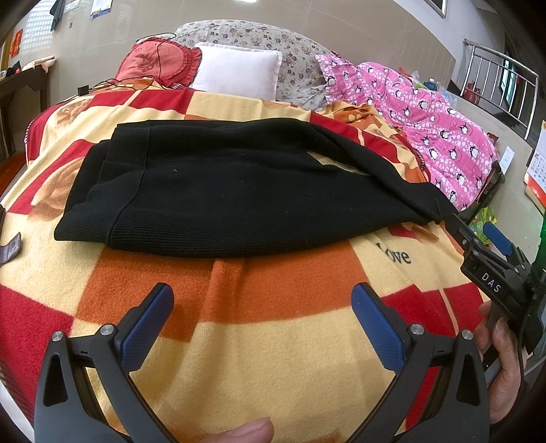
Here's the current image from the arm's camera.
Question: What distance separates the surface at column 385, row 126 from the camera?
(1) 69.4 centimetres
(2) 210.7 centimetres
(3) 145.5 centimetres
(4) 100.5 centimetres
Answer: 1

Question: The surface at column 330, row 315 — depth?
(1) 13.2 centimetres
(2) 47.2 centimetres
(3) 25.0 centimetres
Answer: 1

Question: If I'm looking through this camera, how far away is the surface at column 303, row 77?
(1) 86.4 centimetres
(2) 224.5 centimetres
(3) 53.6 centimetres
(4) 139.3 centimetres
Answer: 1

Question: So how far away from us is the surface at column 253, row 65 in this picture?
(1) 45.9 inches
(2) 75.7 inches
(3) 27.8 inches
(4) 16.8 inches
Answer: 3

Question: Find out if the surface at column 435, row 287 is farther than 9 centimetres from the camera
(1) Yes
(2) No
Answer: 1

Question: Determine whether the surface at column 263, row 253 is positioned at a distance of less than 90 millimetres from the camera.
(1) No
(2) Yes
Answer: 1

